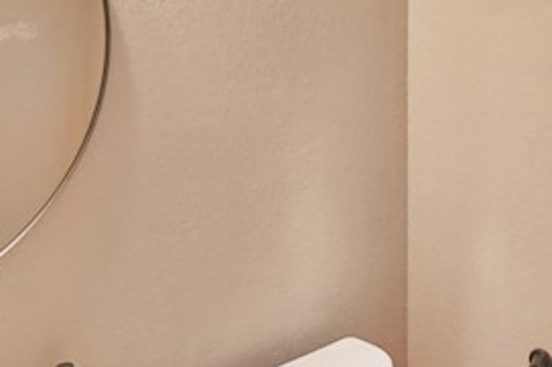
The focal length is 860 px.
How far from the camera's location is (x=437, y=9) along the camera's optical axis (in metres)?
1.91

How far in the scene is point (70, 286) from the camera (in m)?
1.44

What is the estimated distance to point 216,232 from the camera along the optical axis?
163 cm

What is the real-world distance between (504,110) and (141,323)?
860mm

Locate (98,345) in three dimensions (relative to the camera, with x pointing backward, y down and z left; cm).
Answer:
(-148, 28, 30)

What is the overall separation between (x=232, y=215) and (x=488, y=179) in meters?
0.57

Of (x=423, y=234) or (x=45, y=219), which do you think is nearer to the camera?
(x=45, y=219)

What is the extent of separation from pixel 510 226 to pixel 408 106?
0.38m

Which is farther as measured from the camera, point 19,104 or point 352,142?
point 352,142

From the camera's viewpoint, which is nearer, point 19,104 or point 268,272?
point 19,104

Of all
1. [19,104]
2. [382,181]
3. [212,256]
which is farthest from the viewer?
[382,181]

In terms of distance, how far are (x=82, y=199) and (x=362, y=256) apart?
0.72m

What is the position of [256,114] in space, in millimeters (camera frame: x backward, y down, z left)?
(-1676, -129, 34)

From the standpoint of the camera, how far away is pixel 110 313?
4.89 feet

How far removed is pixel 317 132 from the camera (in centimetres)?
180

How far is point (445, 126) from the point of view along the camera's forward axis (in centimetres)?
191

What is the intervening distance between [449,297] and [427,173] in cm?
29

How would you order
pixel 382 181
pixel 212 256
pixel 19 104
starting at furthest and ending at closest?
pixel 382 181
pixel 212 256
pixel 19 104

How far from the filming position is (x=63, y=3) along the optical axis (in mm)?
1371

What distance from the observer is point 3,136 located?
4.37 feet

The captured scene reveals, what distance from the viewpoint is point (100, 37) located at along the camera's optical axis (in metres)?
1.42

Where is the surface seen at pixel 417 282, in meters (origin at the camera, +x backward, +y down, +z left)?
(-2.03, 0.24, -0.34)

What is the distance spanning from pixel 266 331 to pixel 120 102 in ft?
1.83
